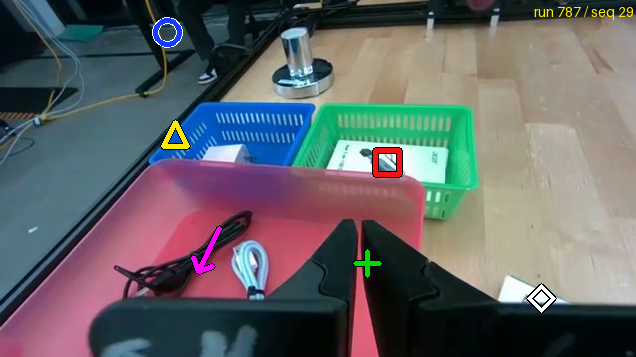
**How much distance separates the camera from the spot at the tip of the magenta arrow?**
Approx. 11.3 inches

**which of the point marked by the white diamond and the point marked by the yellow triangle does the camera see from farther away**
The point marked by the yellow triangle

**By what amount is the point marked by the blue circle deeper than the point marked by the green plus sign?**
Approx. 141.9 inches

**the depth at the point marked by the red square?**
Approx. 12.9 inches

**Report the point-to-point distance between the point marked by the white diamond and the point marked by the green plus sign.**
Approx. 7.4 inches

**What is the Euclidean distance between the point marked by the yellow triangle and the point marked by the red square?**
Approx. 9.1 inches

